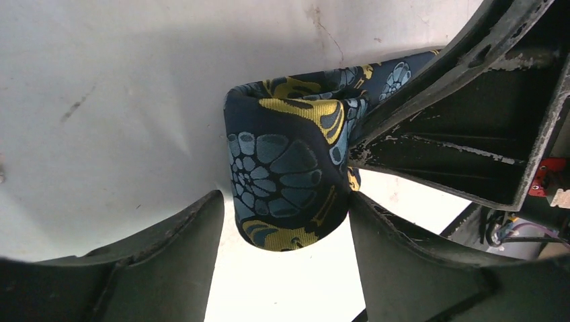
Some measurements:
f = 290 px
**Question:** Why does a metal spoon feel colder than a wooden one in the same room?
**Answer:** Metal conducts heat away from your hand faster than wood does.

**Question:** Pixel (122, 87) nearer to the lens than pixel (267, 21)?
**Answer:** Yes.

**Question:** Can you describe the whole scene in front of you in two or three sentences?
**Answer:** A dark patterned piece of fabric, folded or rolled up, sits on a pale, slightly marked surface between two dark gripper fingers. A black angular object reaches in from the right beside the fabric. Some red and dark clutter is visible at the right edge.

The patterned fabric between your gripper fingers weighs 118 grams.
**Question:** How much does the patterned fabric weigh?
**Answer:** 118 grams

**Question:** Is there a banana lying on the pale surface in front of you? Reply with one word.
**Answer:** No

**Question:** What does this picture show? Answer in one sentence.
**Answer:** Two dark gripper fingers are positioned around a folded or rolled piece of dark fabric with a blue floral and yellow pattern on a pale surface.

